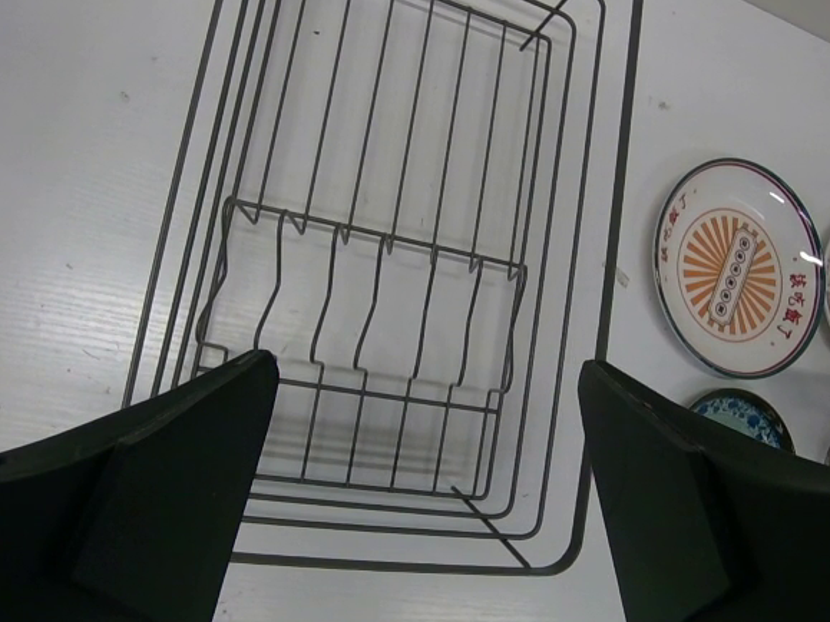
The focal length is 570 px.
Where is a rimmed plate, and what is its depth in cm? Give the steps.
Location: (738, 255)
Endpoints: (739, 159), (739, 377)
Apparent size = 377 - 159 = 218 px
Physical size ~ 20.7 cm
Depth = focal length * physical size / apparent size = 570 * 20.7 / 218 = 54.1 cm
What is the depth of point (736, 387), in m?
0.514
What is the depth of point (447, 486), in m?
0.415
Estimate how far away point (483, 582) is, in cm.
41.8
